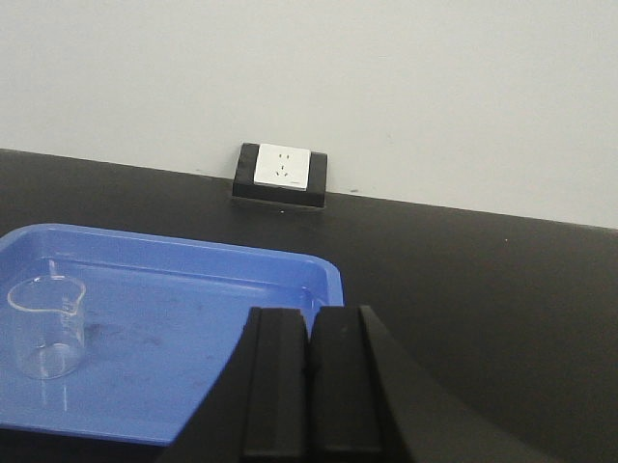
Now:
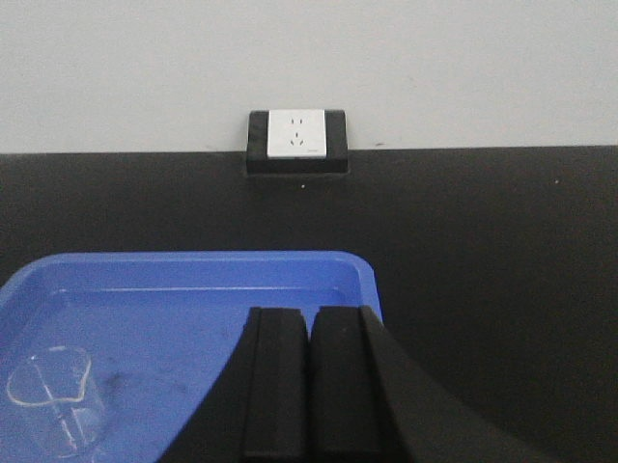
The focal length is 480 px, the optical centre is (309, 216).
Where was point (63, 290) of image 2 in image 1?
[50, 257]
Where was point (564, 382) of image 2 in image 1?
[496, 380]
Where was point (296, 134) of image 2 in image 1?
[282, 167]
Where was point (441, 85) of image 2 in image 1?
[414, 146]
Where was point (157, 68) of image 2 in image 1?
[166, 91]
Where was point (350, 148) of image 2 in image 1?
[327, 189]
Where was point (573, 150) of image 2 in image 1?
[522, 220]
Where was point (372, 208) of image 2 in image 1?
[343, 236]
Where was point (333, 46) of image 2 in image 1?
[325, 98]
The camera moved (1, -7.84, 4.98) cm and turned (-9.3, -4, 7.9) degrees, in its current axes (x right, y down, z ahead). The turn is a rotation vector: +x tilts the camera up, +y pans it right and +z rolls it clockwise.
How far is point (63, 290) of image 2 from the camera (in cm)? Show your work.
Match in image 1: (50, 257)
Lens distortion: small
Corrected for the turn = (50, 257) rotated by (9.3, 4, -7.9) degrees = (96, 211)
Shift in y = 211 - 290 = -79 px
Pixels from centre = 211 - 216 = -5 px
Depth = (focal length × move down - pixels from centre × move ahead) / shift = (480 × (-7.84) - (-5) × 4.98) / (-79) = (-3763.2 - (-24.9)) / (-79) = -3738.3 / (-79) = 47.3 cm
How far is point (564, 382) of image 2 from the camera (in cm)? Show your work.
Match in image 1: (496, 380)
Lens distortion: small
Corrected for the turn = (496, 380) rotated by (9.3, 4, -7.9) degrees = (543, 272)
Shift in y = 272 - 382 = -110 px
Pixels from centre = 272 - 216 = 56 px
Depth = (focal length × move down - pixels from centre × move ahead) / shift = (480 × (-7.84) - 56 × 4.98) / (-110) = (-3763.2 - 278.88) / (-110) = -4042.08 / (-110) = 36.7 cm
